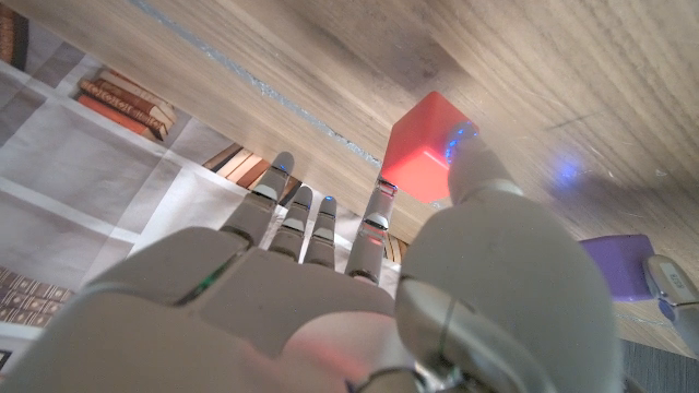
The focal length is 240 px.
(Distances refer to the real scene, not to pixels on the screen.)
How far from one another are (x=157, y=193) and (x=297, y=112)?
33.0 centimetres

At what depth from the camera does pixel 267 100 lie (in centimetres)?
30.4

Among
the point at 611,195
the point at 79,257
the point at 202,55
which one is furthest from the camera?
the point at 79,257

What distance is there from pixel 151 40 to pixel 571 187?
476 millimetres

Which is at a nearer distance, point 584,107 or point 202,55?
point 584,107

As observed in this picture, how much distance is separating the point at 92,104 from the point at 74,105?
2.3cm

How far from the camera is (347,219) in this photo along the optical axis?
1.924ft

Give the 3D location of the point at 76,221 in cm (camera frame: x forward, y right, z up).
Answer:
(39.9, -45.1, -2.4)

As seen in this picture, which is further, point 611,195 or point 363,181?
point 363,181

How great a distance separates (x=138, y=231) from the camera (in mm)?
431

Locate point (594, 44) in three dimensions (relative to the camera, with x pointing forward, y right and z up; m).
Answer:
(0.124, 0.122, 0.075)

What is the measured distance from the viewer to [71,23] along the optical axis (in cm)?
34.2

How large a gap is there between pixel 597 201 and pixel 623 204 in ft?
0.051

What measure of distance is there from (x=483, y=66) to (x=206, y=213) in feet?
1.639

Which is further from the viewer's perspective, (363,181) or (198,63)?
(363,181)

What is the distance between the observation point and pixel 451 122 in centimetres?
13.3

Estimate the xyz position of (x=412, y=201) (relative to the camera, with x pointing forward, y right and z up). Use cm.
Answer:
(38.5, 9.2, 0.5)

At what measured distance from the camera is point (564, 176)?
0.209 meters

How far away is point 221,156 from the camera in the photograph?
1.604 ft

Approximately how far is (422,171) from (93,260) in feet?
1.795

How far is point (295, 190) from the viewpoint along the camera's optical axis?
1.772ft

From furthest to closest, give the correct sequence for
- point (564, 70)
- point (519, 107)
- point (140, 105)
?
point (140, 105)
point (519, 107)
point (564, 70)

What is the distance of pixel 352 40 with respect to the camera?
18.0 cm
